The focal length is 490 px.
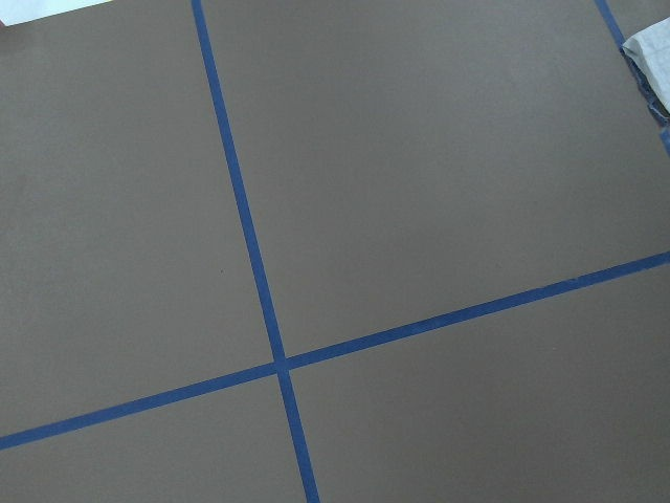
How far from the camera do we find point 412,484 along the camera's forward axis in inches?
15.43

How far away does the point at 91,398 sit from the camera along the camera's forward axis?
40.9 cm

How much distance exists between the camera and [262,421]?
15.88 inches

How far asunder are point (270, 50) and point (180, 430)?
0.362m

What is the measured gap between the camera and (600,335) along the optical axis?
418mm

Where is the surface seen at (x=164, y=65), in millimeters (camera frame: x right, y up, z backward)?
(-169, 186, -481)

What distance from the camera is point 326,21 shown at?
49.1 cm

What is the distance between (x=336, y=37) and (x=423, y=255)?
23.7cm

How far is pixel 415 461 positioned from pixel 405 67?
362 millimetres

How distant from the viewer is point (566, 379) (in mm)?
410

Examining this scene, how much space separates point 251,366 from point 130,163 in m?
0.221

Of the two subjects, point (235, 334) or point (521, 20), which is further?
point (521, 20)

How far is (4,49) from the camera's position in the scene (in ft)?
1.593

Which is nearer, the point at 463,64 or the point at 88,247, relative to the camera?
the point at 88,247

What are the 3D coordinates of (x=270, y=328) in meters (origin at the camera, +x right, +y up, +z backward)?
(-0.056, -0.064, -0.421)

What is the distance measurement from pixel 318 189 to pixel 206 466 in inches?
10.05

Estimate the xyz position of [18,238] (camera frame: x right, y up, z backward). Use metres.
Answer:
(-0.288, 0.014, -0.441)

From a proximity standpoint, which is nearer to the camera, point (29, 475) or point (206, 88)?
point (29, 475)

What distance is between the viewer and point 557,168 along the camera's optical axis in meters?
0.454

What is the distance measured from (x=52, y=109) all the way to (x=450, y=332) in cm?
43.0

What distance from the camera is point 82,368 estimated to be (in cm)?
41.4
